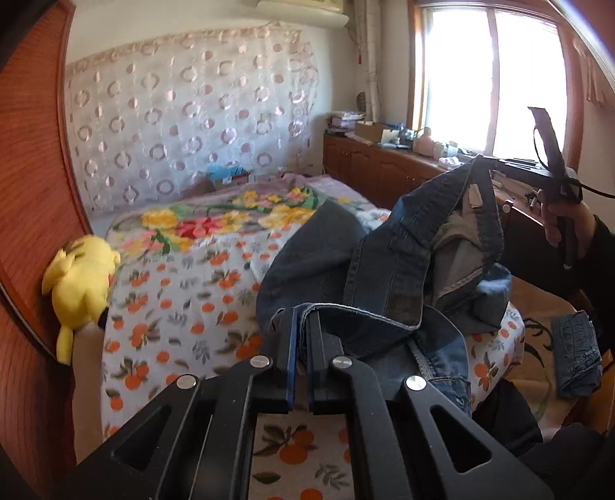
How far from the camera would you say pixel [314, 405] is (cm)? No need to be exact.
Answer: Around 6 centimetres.
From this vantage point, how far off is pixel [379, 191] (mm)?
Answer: Around 1759 millimetres.
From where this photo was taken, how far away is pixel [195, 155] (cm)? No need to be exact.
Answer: Around 166 centimetres.
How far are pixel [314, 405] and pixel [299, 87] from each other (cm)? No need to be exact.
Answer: Around 227 centimetres.
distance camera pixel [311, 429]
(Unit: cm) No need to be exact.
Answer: Around 19 centimetres.
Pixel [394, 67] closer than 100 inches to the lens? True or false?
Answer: True.
